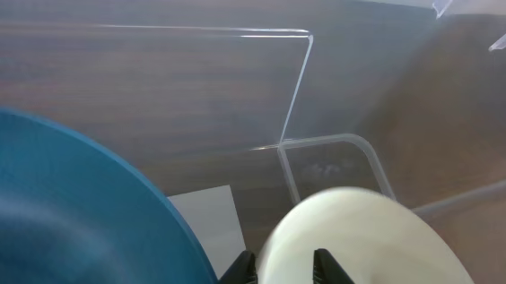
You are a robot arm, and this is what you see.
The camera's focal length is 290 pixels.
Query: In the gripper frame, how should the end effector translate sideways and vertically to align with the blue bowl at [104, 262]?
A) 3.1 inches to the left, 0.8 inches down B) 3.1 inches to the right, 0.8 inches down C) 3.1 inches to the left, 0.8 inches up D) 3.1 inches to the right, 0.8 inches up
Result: A) 3.1 inches to the left, 0.8 inches down
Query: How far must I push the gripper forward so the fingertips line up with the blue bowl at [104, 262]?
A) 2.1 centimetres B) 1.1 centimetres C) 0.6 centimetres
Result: A) 2.1 centimetres
